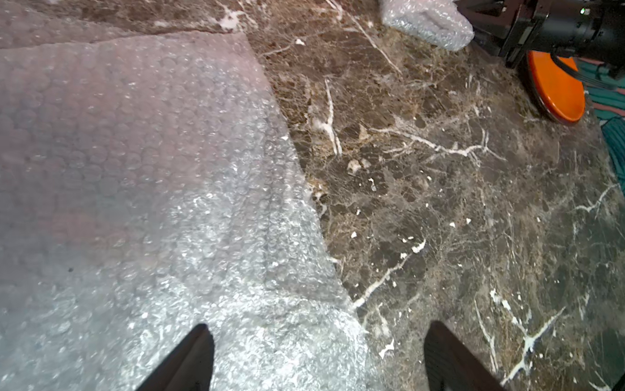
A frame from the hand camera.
From where this photo was taken, how far away is the plain orange dinner plate at pixel (x=557, y=88)?
A) 0.46 m
B) 1.63 m
C) 0.87 m
D) 3.07 m
Answer: A) 0.46 m
From where this photo was taken, how far away is the spot at pixel (x=16, y=263)?
A) 0.33 m
B) 0.23 m
C) 0.17 m
D) 0.46 m
Answer: C) 0.17 m
From where this photo was taken, how far away is the spot at pixel (x=307, y=77)?
A) 0.56 m
B) 0.28 m
Answer: B) 0.28 m
From where this photo was taken, how far away is the spot at pixel (x=319, y=236)?
A) 0.25 m
B) 0.54 m
Answer: A) 0.25 m
From where this photo was taken, how far away is the spot at pixel (x=466, y=56)?
A) 0.66 m
B) 1.07 m
C) 0.41 m
D) 0.25 m
Answer: C) 0.41 m
From where this photo was taken, how far away is the spot at pixel (x=195, y=251)?
A) 0.04 m
B) 0.12 m
C) 0.21 m
D) 0.07 m
Answer: C) 0.21 m
Check if the spot at pixel (x=518, y=268) is closer to camera than the spot at pixel (x=146, y=307).
A) No
B) Yes
Answer: A) No
Let me check the distance from the plain orange dinner plate at pixel (x=557, y=88) to the spot at pixel (x=195, y=251).
A) 0.57 m
B) 0.99 m
Answer: A) 0.57 m
